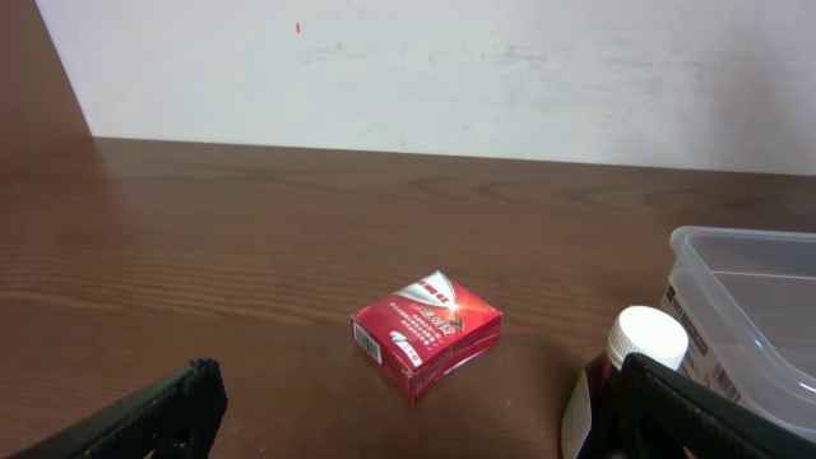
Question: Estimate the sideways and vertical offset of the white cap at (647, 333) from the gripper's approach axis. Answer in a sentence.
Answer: Move 10.6 centimeters right and 5.0 centimeters down.

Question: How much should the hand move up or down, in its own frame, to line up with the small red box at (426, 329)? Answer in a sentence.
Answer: Move 11.1 centimeters down.

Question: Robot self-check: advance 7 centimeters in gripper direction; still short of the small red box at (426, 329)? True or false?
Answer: True

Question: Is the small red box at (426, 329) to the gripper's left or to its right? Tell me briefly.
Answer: Should be right.

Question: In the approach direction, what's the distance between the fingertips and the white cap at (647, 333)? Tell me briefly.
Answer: 7.5 centimeters from the fingertips.

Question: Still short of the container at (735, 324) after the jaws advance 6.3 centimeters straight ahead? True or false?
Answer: True

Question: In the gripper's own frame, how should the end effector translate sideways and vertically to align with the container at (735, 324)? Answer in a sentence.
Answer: Go 17.5 centimeters right and 7.0 centimeters down.

